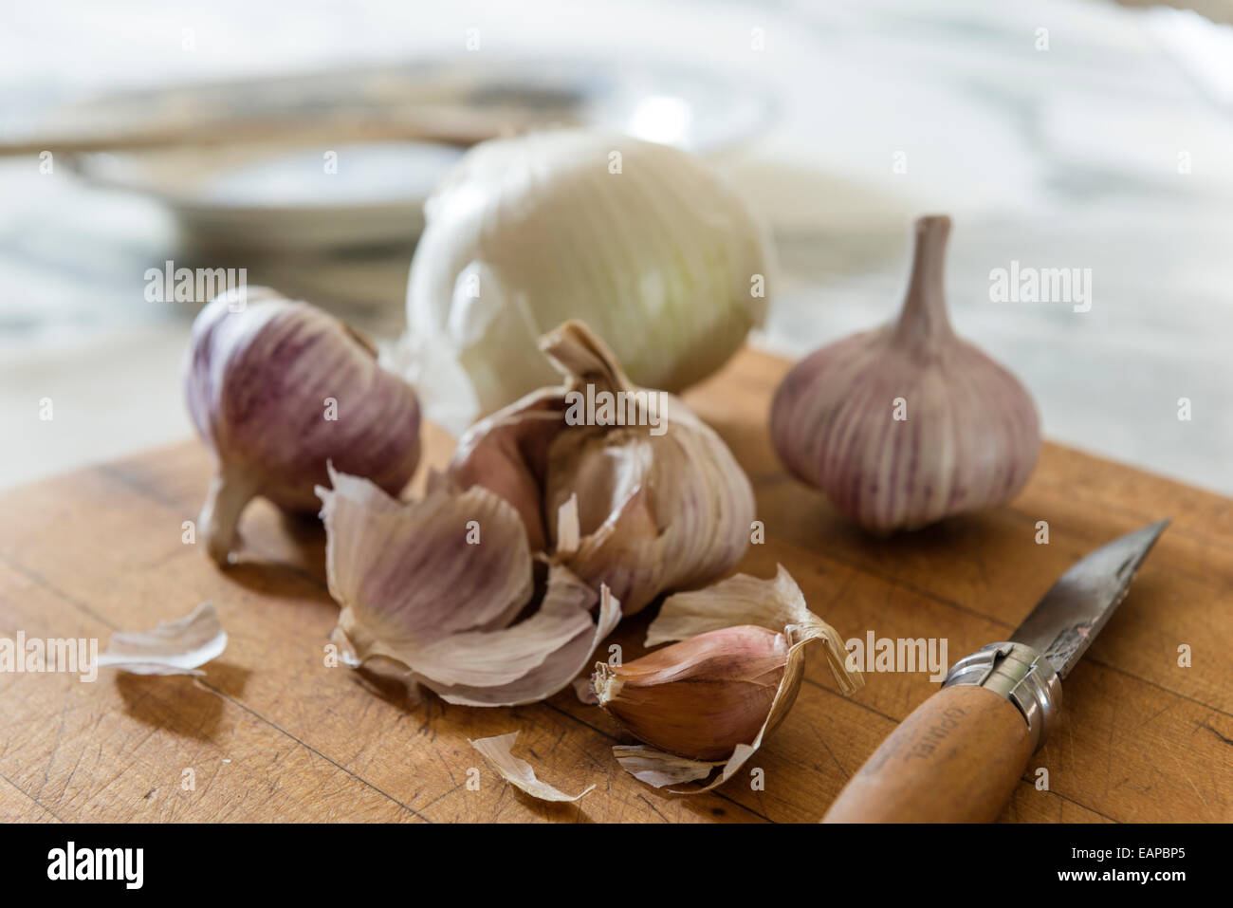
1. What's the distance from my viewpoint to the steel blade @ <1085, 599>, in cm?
37.2 centimeters
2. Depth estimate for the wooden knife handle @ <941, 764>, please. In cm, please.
30.4 centimeters
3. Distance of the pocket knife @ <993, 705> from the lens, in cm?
32.1 centimeters
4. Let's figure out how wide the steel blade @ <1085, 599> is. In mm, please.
13 millimeters
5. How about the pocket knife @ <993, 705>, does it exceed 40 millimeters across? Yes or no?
no
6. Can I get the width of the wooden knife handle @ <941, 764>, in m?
0.021 meters
